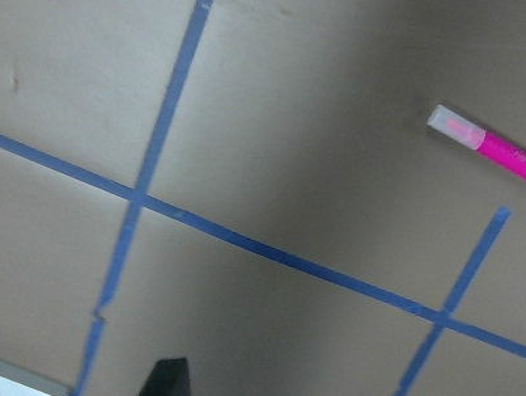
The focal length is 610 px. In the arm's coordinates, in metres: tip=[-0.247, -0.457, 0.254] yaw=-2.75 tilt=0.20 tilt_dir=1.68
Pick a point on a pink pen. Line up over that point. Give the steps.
Pink pen: pixel (475, 138)
Spot straight below the gripper: (365, 119)
Gap right in the image ≈ 0.072 m
Gap up in the image ≈ -0.011 m
Image right, in the arm's axes = (cos(yaw), sin(yaw)) = (cos(-2.75), sin(-2.75)) = (-0.924, -0.382)
Image up, in the arm's axes = (-sin(yaw), cos(yaw)) = (0.382, -0.924)
Move = gap right × image right + gap up × image up = 0.072 × (-0.924, -0.382) + (-0.011) × (0.382, -0.924) = (-0.071, -0.017) m
Target = tip + move = (-0.247, -0.457) + (-0.071, -0.017) = (-0.318, -0.474) m
Length of the move = √((-0.071)² + (-0.017)²) = 0.073 m
Lined up before moving (within 0.02 m)? 0.073 ≥ 0.02, so no
